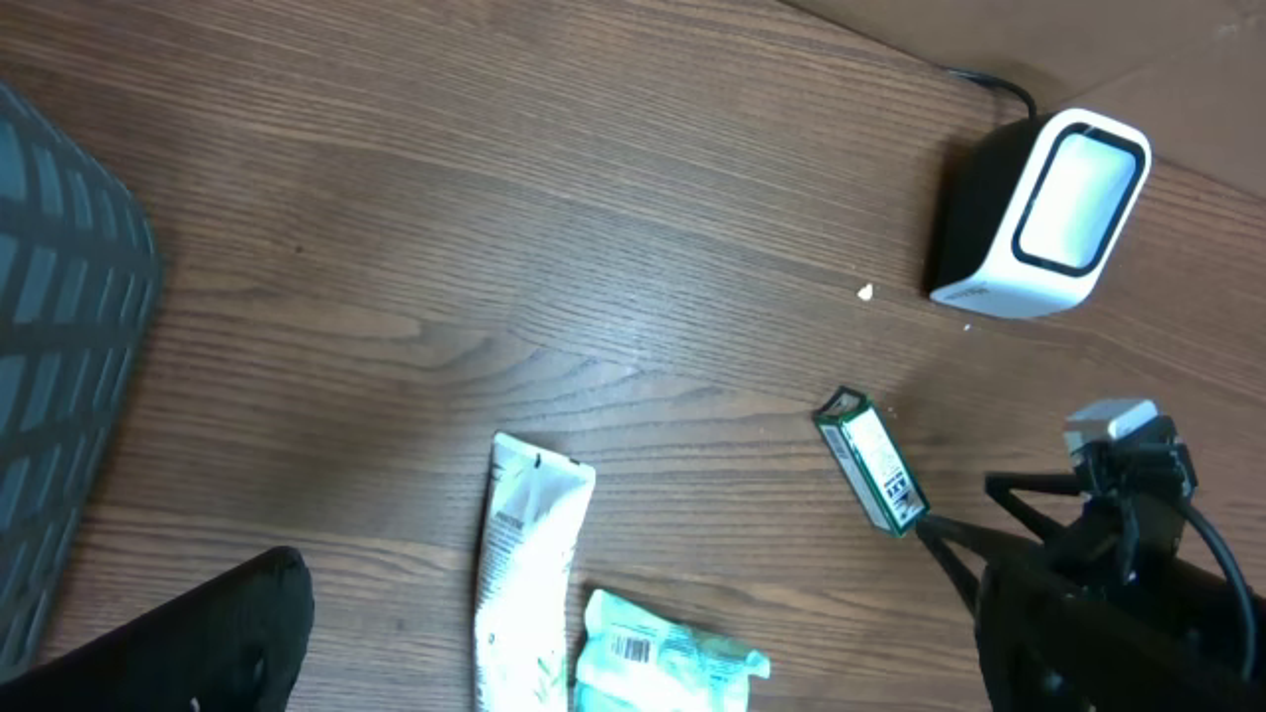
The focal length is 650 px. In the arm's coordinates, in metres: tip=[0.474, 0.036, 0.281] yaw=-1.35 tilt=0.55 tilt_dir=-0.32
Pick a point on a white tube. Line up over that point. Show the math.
White tube: at (542, 483)
Spot straight below the gripper: (483, 418)
Error right in the image ≈ 0.027 m
Error up in the image ≈ -0.031 m
Image right, in the arm's axes = (cos(yaw), sin(yaw)) = (cos(-1.35), sin(-1.35)) = (0.219, -0.976)
Image up, in the arm's axes = (-sin(yaw), cos(yaw)) = (0.976, 0.219)
Move = error right * image right + error up * image up = 0.027 * (0.219, -0.976) + (-0.031) * (0.976, 0.219) = (-0.024, -0.033) m
Target = tip + move = (0.474, 0.036) + (-0.024, -0.033) = (0.450, 0.003) m
Distance to move = sqrt((-0.024)^2 + (-0.033)^2) = 0.041 m
Lined up to begin with (within 0.02 m)? 0.041 >= 0.02, so no
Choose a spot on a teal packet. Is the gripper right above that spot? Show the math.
Teal packet: at (657, 665)
Spot straight below the gripper: (483, 418)
Error right in the image ≈ 0.092 m
Error up in the image ≈ -0.137 m
Image right, in the arm's axes = (cos(yaw), sin(yaw)) = (cos(-1.35), sin(-1.35)) = (0.219, -0.976)
Image up, in the arm's axes = (-sin(yaw), cos(yaw)) = (0.976, 0.219)
Move = error right * image right + error up * image up = 0.092 * (0.219, -0.976) + (-0.137) * (0.976, 0.219) = (-0.114, -0.120) m
Target = tip + move = (0.474, 0.036) + (-0.114, -0.120) = (0.360, -0.084) m
Distance to move = sqrt((-0.114)^2 + (-0.120)^2) = 0.166 m
Lined up (within 0.02 m)? 0.166 >= 0.02, so no
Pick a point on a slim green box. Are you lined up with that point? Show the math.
Slim green box: at (855, 432)
Spot straight below the gripper: (483, 418)
Error right in the image ≈ 0.228 m
Error up in the image ≈ -0.010 m
Image right, in the arm's axes = (cos(yaw), sin(yaw)) = (cos(-1.35), sin(-1.35)) = (0.219, -0.976)
Image up, in the arm's axes = (-sin(yaw), cos(yaw)) = (0.976, 0.219)
Move = error right * image right + error up * image up = 0.228 * (0.219, -0.976) + (-0.010) * (0.976, 0.219) = (0.040, -0.225) m
Target = tip + move = (0.474, 0.036) + (0.040, -0.225) = (0.514, -0.189) m
Distance to move = sqrt(0.040^2 + (-0.225)^2) = 0.229 m
Lined up (within 0.02 m)? 0.229 >= 0.02, so no
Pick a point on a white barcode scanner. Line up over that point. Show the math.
White barcode scanner: at (1049, 186)
Spot straight below the gripper: (483, 418)
Error right in the image ≈ 0.323 m
Error up in the image ≈ 0.141 m
Image right, in the arm's axes = (cos(yaw), sin(yaw)) = (cos(-1.35), sin(-1.35)) = (0.219, -0.976)
Image up, in the arm's axes = (-sin(yaw), cos(yaw)) = (0.976, 0.219)
Move = error right * image right + error up * image up = 0.323 * (0.219, -0.976) + 0.141 * (0.976, 0.219) = (0.208, -0.284) m
Target = tip + move = (0.474, 0.036) + (0.208, -0.284) = (0.682, -0.248) m
Distance to move = sqrt(0.208^2 + (-0.284)^2) = 0.352 m
Lined up to begin with (within 0.02 m)? 0.352 >= 0.02, so no
